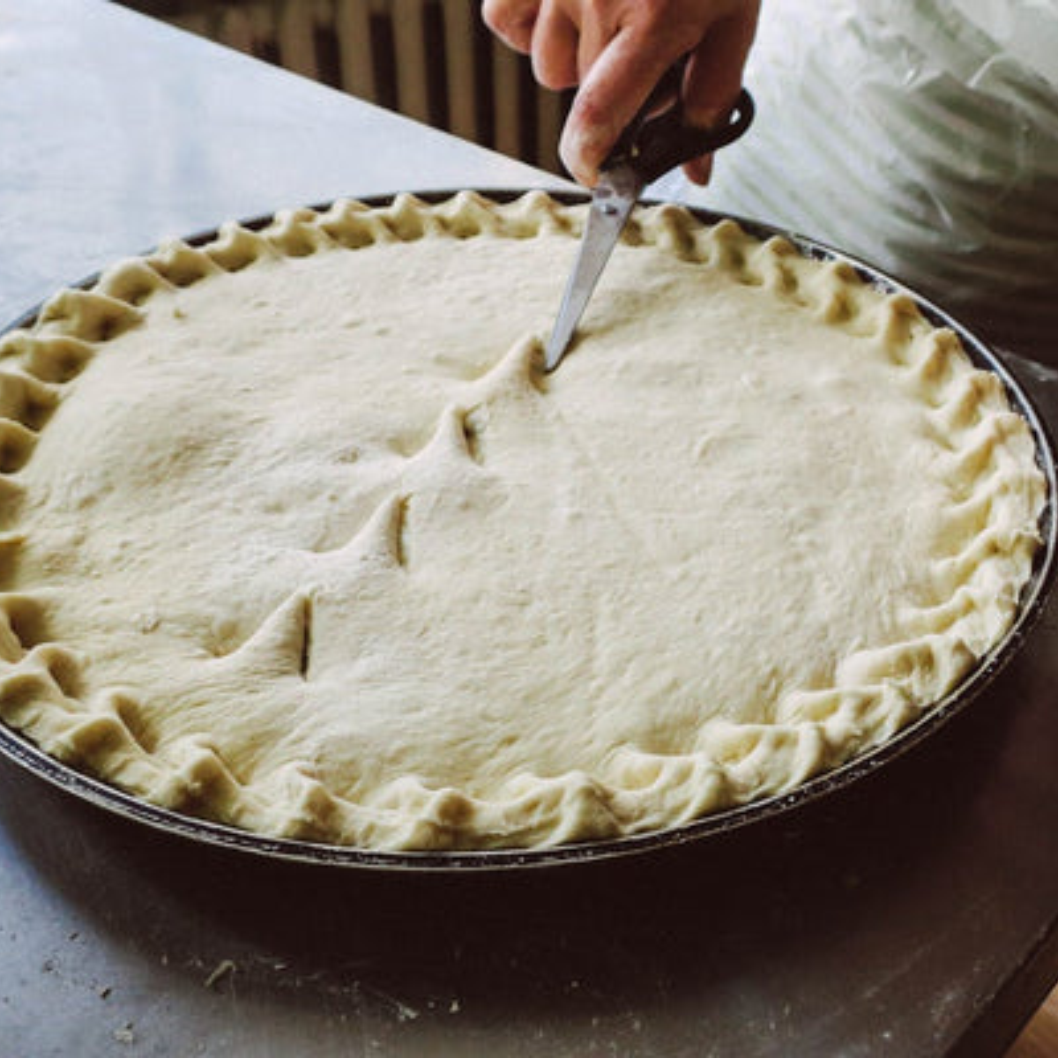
Query: what depth is the scissors blade at column 593, row 252 at
Result: 585 mm
Query: Estimate the distance that separates the black scissors handle at column 673, row 130 and the scissors blade at column 593, row 252.
Result: 53 mm
Query: Tell me the distance between the camera and the pie dough top crust at column 469, row 527.
Result: 509 mm
